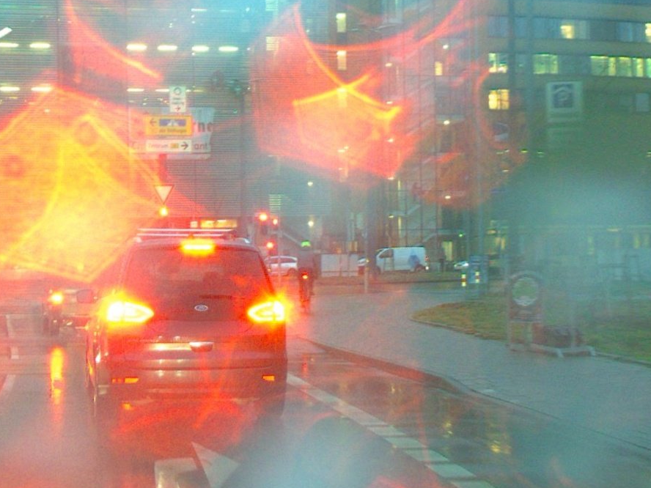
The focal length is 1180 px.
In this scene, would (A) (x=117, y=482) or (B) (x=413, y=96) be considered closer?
(A) (x=117, y=482)

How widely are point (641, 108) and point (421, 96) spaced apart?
3077mm

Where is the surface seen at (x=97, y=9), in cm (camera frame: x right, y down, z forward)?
(-759, -745, 3922)

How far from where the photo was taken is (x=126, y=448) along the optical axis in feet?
33.9

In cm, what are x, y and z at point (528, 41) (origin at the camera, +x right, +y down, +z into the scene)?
(291, -277, 1716)

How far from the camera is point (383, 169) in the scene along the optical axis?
57.6 ft

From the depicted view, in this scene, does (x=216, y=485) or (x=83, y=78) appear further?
(x=83, y=78)

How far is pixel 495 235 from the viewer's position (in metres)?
17.4

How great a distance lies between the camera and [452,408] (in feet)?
56.3

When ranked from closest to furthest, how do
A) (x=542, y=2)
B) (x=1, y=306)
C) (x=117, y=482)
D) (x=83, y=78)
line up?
(x=117, y=482) < (x=542, y=2) < (x=1, y=306) < (x=83, y=78)

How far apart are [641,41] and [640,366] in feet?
14.3

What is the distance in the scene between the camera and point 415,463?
9.27 m

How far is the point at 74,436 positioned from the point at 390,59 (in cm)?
867

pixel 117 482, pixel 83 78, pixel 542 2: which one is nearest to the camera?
pixel 117 482

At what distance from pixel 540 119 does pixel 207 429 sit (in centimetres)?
864

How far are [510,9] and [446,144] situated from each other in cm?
205

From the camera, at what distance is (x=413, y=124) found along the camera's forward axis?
17418 millimetres

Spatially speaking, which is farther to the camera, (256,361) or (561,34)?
(561,34)

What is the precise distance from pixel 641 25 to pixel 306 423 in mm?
9001

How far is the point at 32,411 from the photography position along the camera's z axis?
10.2m

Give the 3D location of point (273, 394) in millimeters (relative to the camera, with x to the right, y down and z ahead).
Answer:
(-470, 1288, 10577)

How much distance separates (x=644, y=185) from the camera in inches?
673

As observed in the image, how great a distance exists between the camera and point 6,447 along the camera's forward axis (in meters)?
9.94
